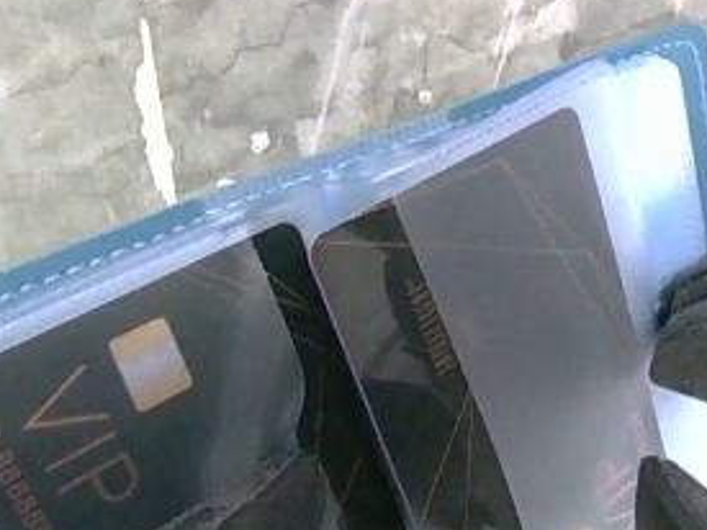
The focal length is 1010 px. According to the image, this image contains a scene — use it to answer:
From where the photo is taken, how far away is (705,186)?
0.190m

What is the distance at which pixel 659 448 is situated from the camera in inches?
7.23

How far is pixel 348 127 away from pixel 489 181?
0.076 feet

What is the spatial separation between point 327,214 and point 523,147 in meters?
0.034

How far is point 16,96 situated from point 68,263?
0.022 metres

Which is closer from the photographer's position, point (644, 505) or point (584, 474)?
point (644, 505)

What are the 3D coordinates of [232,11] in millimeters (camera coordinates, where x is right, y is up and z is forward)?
(-16, 35, 149)

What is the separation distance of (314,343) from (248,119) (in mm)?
34

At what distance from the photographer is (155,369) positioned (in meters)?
0.139

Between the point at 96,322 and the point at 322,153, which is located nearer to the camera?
the point at 96,322

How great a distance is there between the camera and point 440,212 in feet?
0.505

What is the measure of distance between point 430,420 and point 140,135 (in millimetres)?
60

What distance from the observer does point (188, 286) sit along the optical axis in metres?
0.140

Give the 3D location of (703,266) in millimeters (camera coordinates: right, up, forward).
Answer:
(63, 0, 175)

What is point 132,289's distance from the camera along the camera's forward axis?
0.449 feet

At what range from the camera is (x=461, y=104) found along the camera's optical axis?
16.5 cm

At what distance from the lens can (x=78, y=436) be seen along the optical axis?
13.5 cm

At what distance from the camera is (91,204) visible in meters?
0.143

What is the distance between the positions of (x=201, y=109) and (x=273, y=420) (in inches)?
1.77

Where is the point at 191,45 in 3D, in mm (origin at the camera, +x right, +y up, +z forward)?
(-22, 30, 147)
